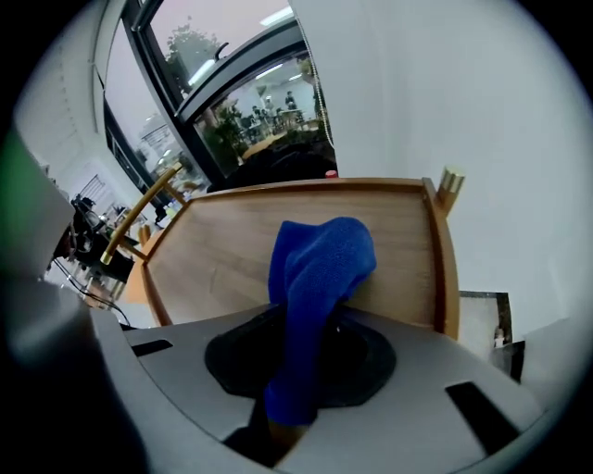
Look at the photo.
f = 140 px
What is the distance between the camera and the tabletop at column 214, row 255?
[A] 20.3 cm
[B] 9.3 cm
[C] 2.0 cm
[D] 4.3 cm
A
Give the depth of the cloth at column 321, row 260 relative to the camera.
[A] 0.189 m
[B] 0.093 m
B
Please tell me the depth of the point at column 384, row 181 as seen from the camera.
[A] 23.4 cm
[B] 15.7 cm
B
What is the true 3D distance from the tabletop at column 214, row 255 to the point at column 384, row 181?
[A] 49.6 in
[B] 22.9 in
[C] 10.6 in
C
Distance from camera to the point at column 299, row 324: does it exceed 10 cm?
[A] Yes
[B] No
B
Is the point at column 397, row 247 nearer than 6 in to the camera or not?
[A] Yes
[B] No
A
